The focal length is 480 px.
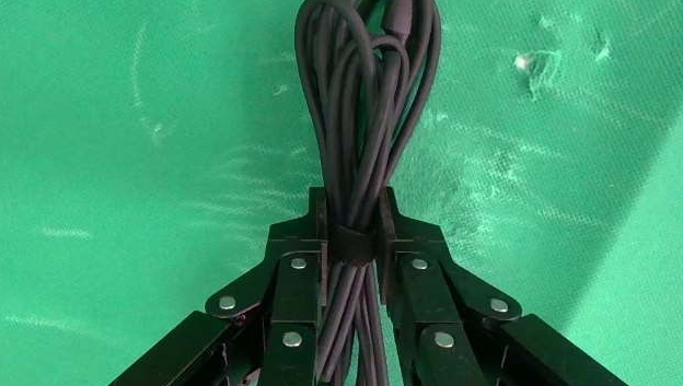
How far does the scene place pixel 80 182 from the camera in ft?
0.593

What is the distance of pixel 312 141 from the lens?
17.7 centimetres

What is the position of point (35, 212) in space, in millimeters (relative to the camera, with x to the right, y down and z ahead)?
(-121, 8, 184)

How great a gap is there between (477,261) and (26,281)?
7.22 inches

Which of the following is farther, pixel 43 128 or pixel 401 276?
pixel 43 128

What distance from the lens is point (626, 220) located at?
0.183 metres

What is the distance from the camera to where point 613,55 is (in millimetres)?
168

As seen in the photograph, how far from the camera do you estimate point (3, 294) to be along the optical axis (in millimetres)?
192

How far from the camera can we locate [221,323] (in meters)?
0.100

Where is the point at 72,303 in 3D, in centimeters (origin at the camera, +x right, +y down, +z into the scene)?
(-11.2, 4.6, 19.3)

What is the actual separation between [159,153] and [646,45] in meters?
0.179

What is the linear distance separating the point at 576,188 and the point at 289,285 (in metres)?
0.123

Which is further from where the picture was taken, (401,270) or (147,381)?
(401,270)

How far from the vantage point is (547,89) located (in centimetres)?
17.1

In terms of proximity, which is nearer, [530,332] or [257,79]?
[530,332]

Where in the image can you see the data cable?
(367, 91)

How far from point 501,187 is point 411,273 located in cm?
7.9

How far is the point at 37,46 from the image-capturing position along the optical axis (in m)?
0.168
